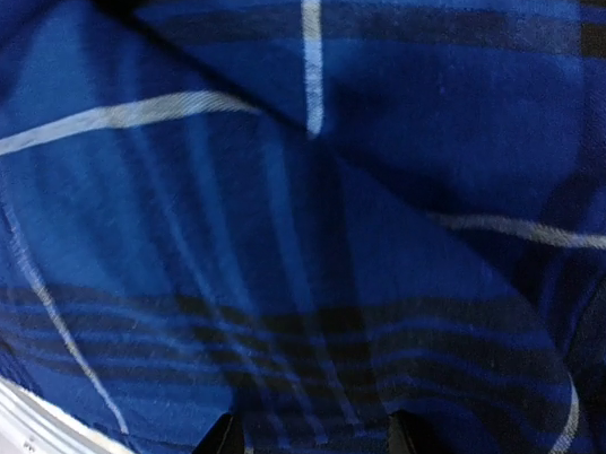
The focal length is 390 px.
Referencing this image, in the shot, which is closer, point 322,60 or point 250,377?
point 322,60

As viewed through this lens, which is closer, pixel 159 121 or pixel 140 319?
pixel 159 121

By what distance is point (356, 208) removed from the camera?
2.73 inches

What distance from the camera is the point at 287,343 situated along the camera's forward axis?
3.24 inches

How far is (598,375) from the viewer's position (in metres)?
0.06

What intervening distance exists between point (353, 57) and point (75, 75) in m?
0.06

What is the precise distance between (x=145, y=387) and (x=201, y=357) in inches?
1.10

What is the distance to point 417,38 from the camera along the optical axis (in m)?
0.06

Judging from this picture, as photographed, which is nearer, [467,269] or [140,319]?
[467,269]

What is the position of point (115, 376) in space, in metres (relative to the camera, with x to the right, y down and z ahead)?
(-0.057, 0.045, 0.102)

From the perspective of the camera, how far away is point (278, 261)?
0.07 m

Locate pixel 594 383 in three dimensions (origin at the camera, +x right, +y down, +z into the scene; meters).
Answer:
(0.065, 0.035, 0.064)

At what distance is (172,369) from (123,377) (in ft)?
0.07

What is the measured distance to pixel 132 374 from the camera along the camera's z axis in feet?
0.33

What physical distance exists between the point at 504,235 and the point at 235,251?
0.05m

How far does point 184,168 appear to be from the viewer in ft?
0.23

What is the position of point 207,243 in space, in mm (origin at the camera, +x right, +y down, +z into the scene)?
(-19, 3, 76)

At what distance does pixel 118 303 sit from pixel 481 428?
0.300 feet

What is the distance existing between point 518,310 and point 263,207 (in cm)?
5.2

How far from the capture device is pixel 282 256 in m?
0.07

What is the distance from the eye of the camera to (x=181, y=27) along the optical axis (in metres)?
0.07
